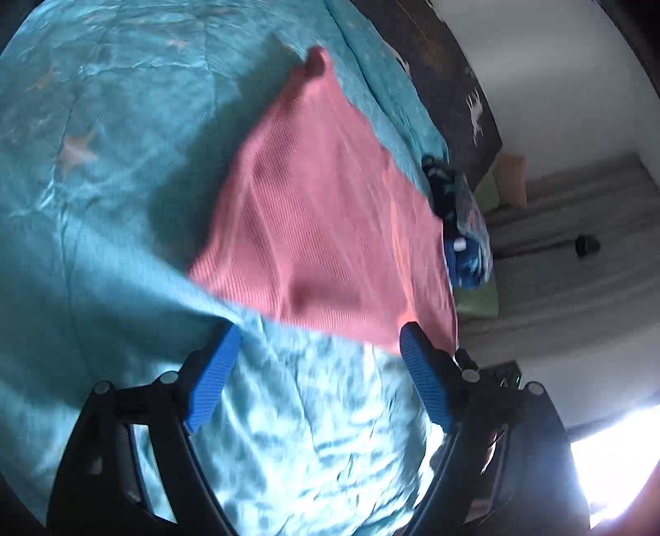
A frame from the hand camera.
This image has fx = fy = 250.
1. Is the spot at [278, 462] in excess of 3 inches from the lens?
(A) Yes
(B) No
(A) Yes
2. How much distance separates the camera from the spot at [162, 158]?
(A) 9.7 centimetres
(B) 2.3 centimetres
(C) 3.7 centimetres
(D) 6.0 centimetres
(A) 9.7 centimetres
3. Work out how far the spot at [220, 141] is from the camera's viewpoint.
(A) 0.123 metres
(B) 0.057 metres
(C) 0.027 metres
(A) 0.123 metres
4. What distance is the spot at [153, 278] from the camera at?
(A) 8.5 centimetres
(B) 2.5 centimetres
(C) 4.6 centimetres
(A) 8.5 centimetres
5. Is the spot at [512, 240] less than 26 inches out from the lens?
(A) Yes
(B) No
(B) No
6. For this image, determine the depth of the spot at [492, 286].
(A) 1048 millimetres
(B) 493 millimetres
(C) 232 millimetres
(A) 1048 millimetres
